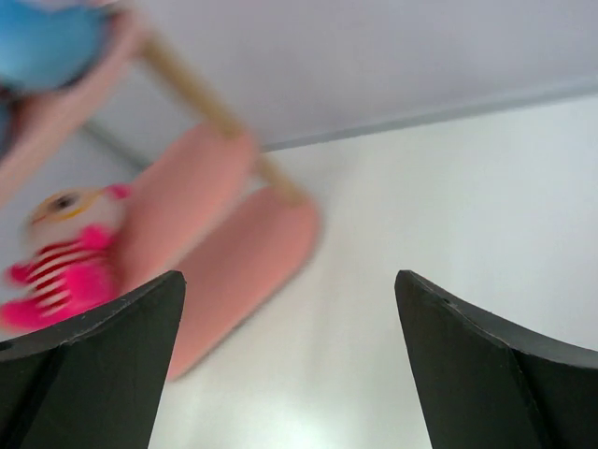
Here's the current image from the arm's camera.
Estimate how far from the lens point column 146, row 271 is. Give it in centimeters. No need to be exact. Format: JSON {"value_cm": 38}
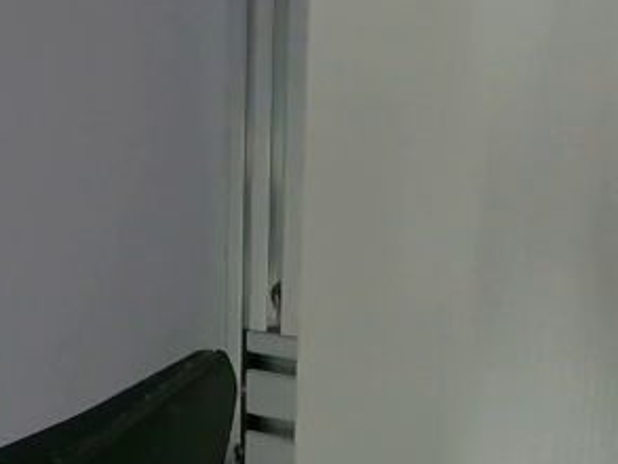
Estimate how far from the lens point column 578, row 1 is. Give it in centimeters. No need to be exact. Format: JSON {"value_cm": 28}
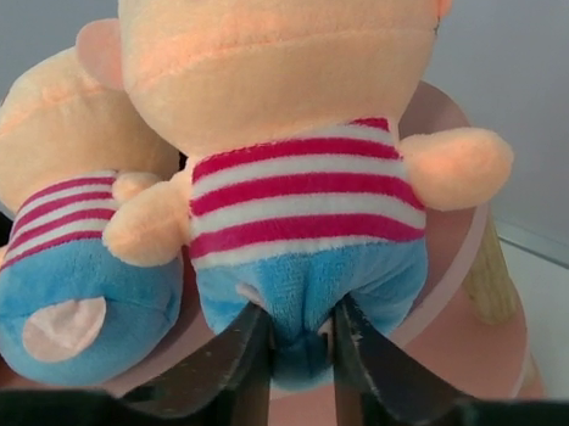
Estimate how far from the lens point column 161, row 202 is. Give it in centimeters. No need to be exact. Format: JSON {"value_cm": 15}
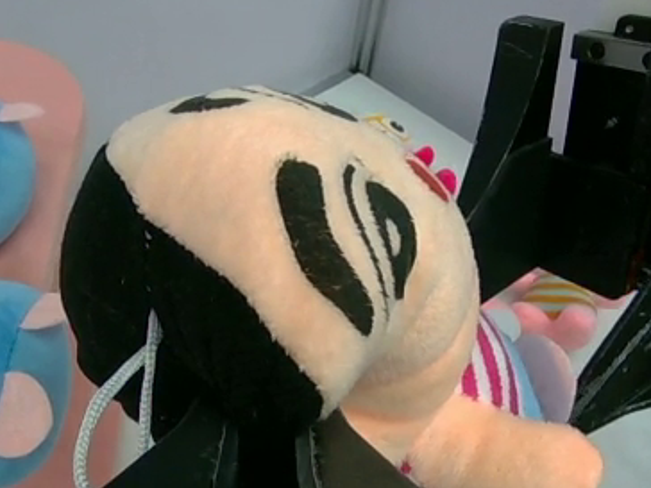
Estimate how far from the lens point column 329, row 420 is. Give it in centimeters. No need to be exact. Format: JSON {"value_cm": 11}
